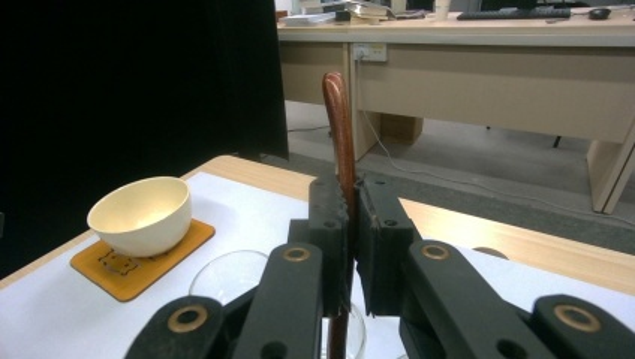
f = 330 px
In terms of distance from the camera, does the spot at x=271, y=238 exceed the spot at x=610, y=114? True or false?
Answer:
false
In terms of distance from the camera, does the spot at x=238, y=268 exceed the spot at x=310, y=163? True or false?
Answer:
false
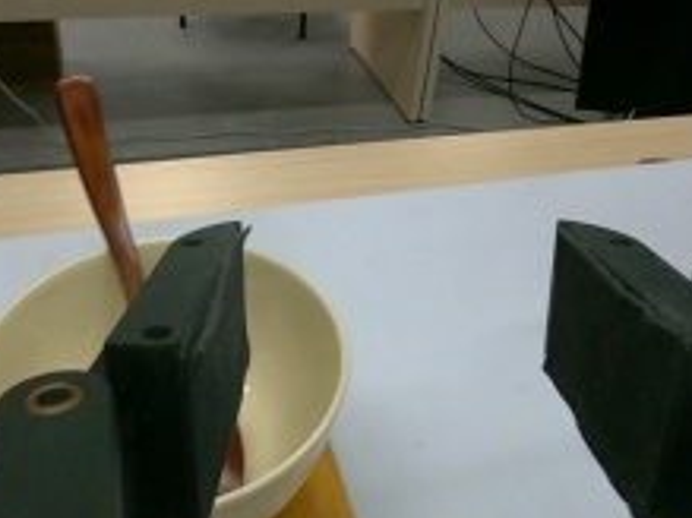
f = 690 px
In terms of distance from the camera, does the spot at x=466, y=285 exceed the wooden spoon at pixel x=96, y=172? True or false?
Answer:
true
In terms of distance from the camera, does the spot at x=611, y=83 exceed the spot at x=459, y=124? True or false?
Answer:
false
